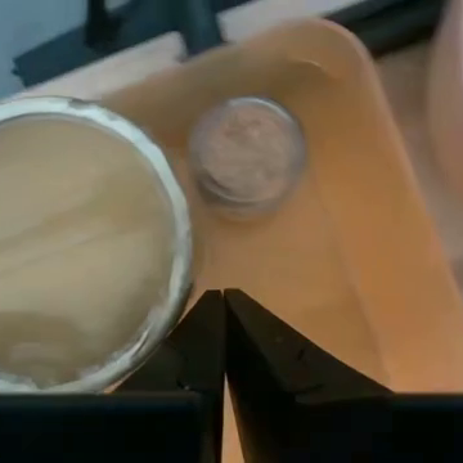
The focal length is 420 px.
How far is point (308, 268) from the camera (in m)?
0.180
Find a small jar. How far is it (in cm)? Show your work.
Position in the image: (247, 147)
Opposite edges: (190, 153), (305, 153)
Size in pixels = 305 − 190 = 115 px
True size ≈ 3.6 cm
Depth = focal length × true size ÷ size in pixels = 420 × 3.6 ÷ 115 = 13.1 cm
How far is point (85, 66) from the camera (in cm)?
18.9
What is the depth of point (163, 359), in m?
0.068
